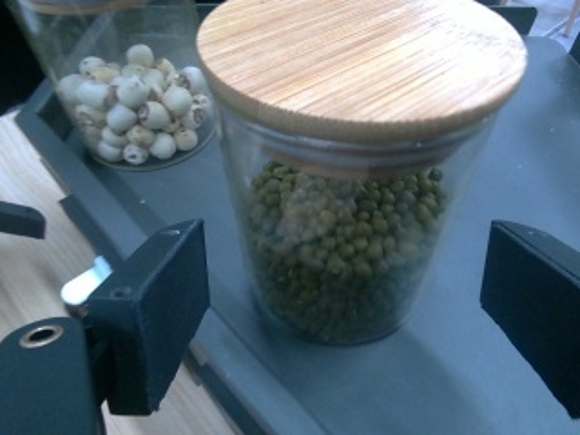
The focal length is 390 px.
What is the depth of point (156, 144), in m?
0.174
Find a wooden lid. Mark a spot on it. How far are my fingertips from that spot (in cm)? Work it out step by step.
Where the fingertips would meet: at (343, 247), depth ≈ 11.2 cm
Wooden lid: at (365, 71), depth ≈ 7.1 cm
Ahead = object depth − fingertip depth = 7.1 − 11.2 = -4.1 cm
Right of the fingertips ≈ 0.1 cm
Down from the fingertips ≈ -3.5 cm
Total distance = √(ahead² + right² + down²) = √((-4.1)² + 0.1² + (-3.5)²) = 5.4 cm
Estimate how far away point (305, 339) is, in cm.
12.7
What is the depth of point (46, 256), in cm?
29.2
